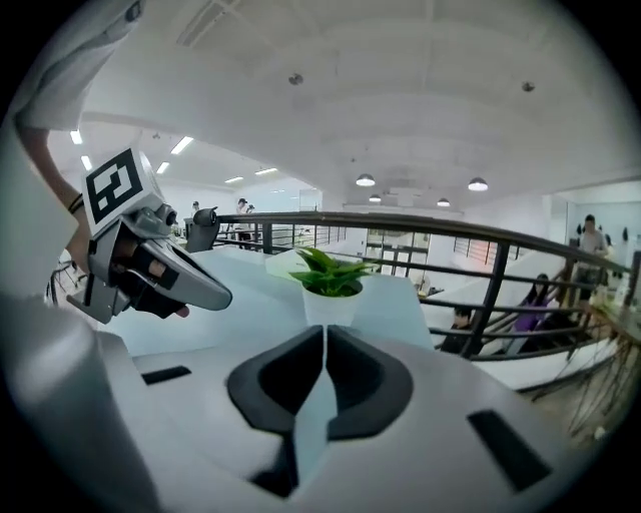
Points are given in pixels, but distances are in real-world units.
1. Distance of point [250, 220] relative to point [399, 178]?
Best guess: 6.87 metres.
2. Give the depth of point [399, 178] relative to the camera.
5.88 metres.
3. If you stretched a string from point [308, 200] straight to point [283, 166], how long would it be?
I get 2.81 metres.
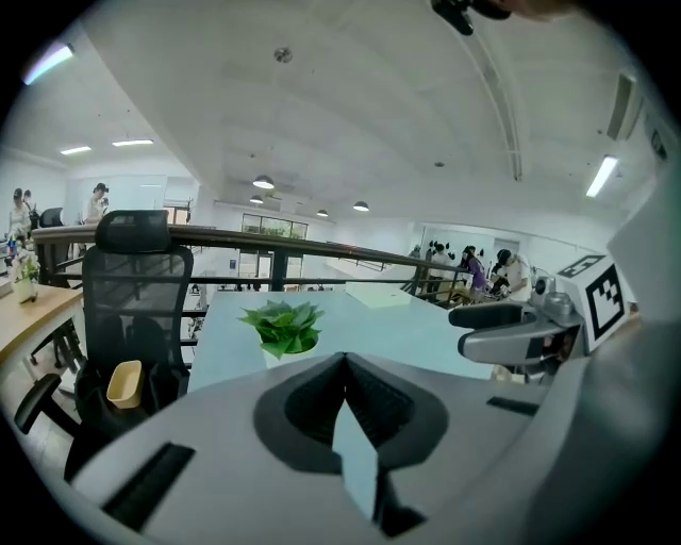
4. Distance of point [301, 132] relative to point [211, 310]?
Best guess: 4.47 metres.
5. Give the depth of point [447, 177] relative to the camera.
3.58 metres.
6. If you stretched a string from point [347, 304] straight to point [470, 238], how long would it be?
I get 6.02 metres.
